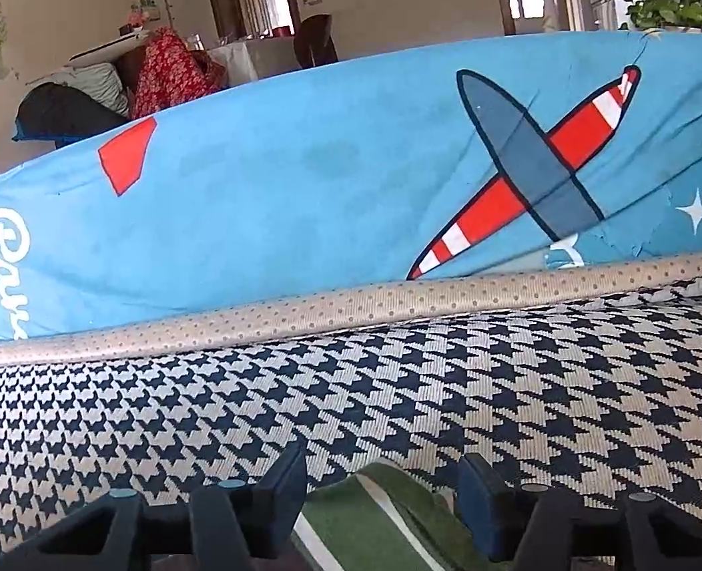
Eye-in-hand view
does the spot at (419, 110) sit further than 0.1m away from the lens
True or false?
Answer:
True
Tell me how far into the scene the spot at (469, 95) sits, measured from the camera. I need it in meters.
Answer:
Approx. 0.305m
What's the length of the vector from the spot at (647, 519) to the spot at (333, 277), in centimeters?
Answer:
Approx. 28.8cm
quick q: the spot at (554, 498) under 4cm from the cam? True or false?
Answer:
False
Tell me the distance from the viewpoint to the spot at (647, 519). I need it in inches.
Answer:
Approx. 2.7in
